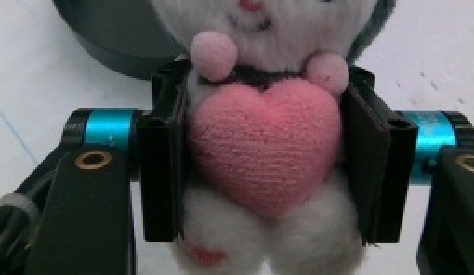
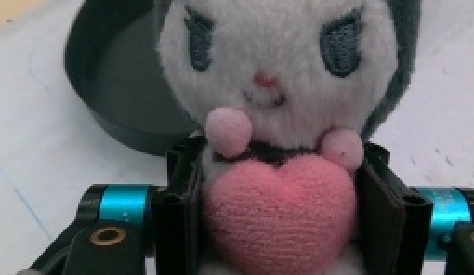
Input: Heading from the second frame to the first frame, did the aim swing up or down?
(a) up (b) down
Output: (b)
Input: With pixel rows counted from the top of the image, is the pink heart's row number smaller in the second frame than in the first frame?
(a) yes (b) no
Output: (b)
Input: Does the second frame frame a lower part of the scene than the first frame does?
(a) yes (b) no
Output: (b)
